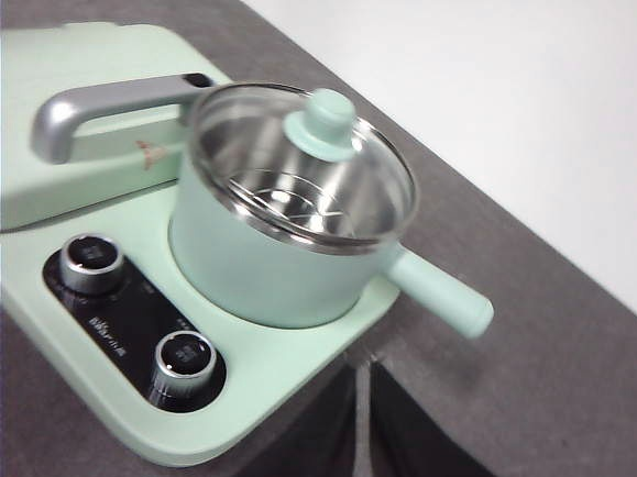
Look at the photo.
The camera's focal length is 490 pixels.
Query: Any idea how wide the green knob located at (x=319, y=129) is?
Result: About 0.044 meters across.
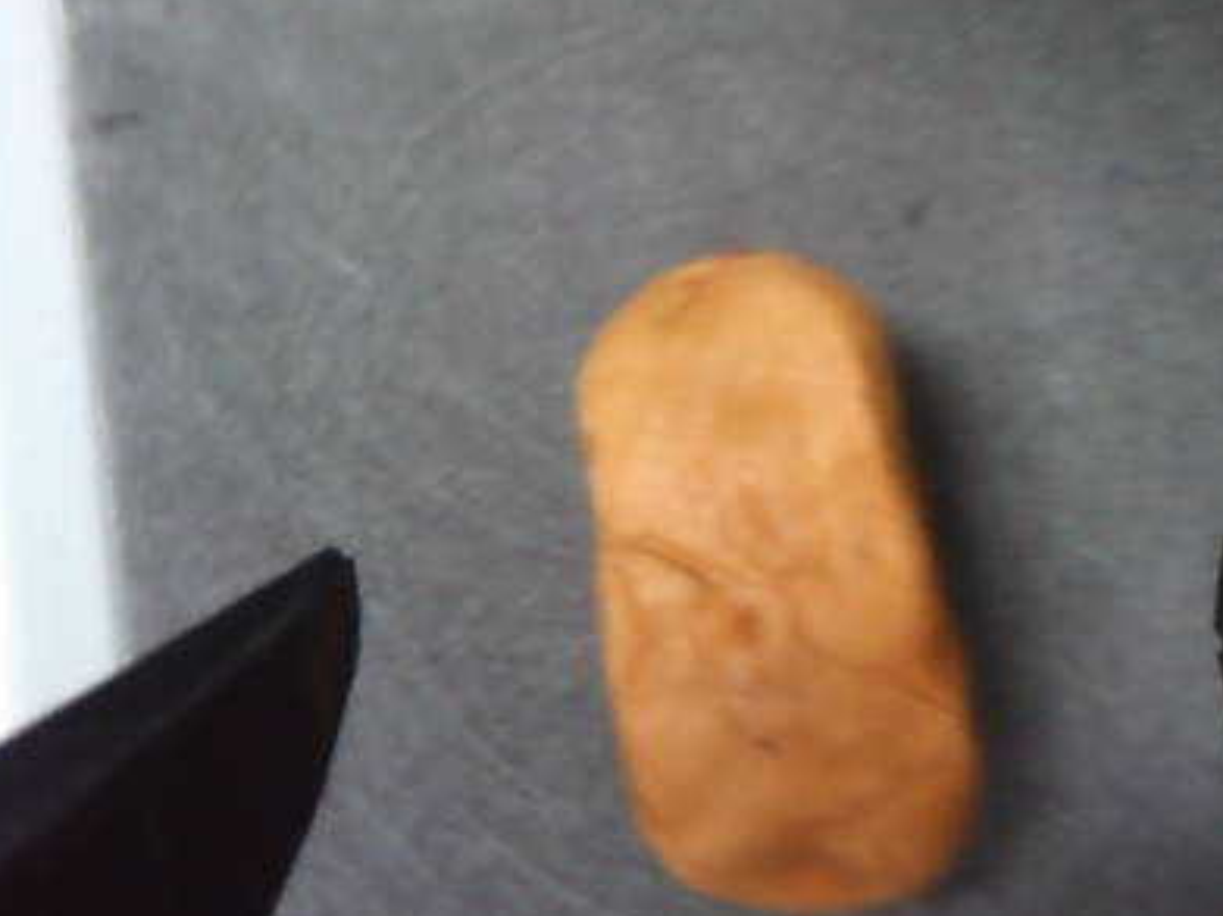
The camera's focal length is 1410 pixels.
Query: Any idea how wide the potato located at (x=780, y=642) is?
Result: About 0.046 meters across.
